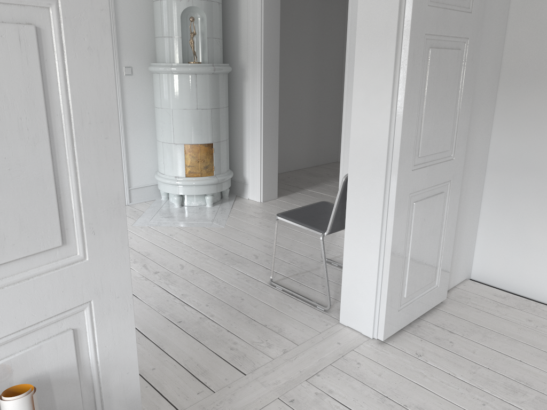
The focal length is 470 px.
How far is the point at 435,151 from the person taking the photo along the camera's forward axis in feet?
7.66

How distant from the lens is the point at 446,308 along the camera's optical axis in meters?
2.76

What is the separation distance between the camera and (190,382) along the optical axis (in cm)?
210

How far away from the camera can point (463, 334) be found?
250cm

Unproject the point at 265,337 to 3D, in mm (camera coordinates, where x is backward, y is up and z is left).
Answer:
(-2451, -693, 43)

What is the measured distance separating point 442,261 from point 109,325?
1967 mm

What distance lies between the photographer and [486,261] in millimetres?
3098

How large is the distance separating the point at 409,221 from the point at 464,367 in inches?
28.5

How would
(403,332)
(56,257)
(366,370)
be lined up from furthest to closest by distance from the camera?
(403,332) > (366,370) > (56,257)

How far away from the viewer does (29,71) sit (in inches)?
39.0

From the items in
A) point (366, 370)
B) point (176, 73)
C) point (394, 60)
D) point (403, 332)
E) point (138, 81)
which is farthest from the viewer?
point (138, 81)

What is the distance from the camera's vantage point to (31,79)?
3.27 ft

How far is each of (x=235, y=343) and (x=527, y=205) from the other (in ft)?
6.26

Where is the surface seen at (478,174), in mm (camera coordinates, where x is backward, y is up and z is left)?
(-2925, 176, -1268)

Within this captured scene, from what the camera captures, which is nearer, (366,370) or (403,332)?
(366,370)

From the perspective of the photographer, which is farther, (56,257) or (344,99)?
(344,99)

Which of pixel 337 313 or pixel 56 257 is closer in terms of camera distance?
pixel 56 257

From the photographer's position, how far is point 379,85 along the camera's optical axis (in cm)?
213

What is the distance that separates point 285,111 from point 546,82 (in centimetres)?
356

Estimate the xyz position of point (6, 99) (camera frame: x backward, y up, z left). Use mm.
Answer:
(-966, 213, 545)

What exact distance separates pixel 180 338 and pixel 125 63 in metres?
2.90

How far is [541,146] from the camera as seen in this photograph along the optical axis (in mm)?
2731

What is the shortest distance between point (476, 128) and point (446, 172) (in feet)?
1.60
